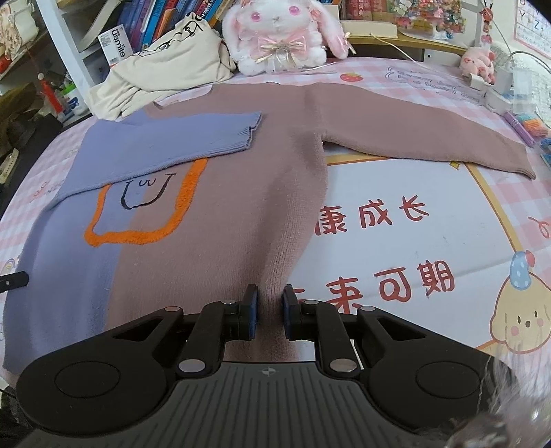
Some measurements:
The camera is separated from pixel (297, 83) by 0.351 metres.
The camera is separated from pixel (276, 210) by 0.198 metres.
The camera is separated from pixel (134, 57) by 0.402 metres.
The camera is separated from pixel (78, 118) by 0.537 metres.
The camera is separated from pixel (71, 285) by 0.195 metres.
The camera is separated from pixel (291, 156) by 0.234 metres.
